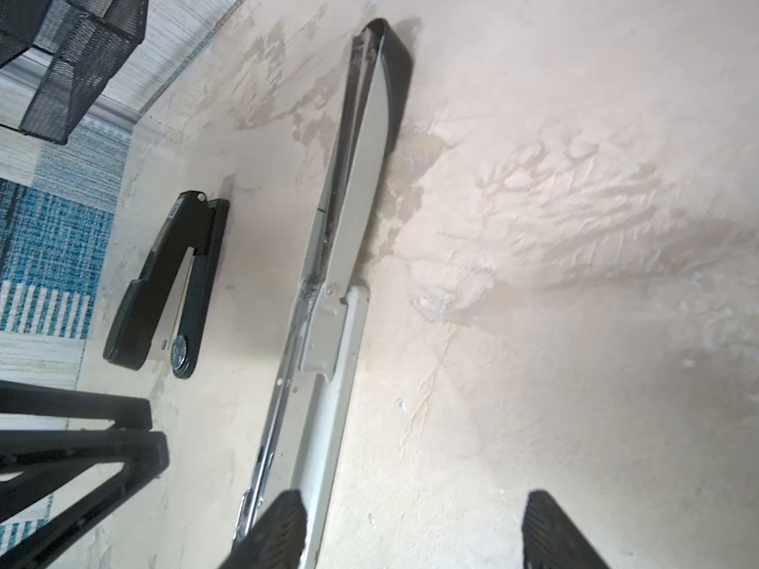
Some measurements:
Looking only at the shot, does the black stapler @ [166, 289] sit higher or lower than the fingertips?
The black stapler @ [166, 289] is higher in the shot.
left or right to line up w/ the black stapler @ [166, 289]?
From what I can see, left.
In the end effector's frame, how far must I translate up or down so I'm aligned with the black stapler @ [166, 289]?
Go 0.054 meters down.
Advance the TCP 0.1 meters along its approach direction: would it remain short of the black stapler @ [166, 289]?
Yes.
